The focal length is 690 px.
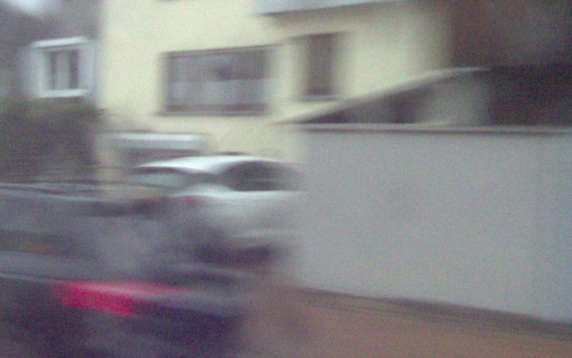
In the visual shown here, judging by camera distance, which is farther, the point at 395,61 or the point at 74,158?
the point at 74,158

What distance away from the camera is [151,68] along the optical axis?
50.1ft

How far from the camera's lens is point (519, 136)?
6.63 m

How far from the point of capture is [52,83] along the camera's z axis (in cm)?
1735

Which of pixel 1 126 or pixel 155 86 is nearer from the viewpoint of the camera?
pixel 1 126

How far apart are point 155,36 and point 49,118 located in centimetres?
298

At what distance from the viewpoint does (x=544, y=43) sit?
6654mm

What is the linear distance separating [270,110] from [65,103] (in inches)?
226

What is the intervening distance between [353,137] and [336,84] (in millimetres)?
4381

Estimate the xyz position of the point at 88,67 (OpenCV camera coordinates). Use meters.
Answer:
(-4.79, -2.64, 16.13)

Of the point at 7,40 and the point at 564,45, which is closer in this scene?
the point at 564,45

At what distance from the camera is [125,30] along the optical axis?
1560 cm

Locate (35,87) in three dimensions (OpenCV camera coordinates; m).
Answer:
(-6.53, -2.32, 17.13)

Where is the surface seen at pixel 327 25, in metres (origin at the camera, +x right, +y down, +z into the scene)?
(0.65, -2.47, 11.68)

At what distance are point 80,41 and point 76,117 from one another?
2215mm

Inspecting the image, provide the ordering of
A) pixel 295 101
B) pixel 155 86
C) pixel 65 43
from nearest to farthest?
1. pixel 295 101
2. pixel 155 86
3. pixel 65 43

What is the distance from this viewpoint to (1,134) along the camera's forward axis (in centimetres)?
1331

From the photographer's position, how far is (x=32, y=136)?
46.2ft

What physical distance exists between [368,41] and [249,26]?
3469 millimetres

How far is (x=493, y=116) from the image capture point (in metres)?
11.9

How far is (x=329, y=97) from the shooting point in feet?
38.9

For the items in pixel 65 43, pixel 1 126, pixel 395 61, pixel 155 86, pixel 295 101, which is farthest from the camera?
pixel 65 43

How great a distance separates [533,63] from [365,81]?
4.86 metres
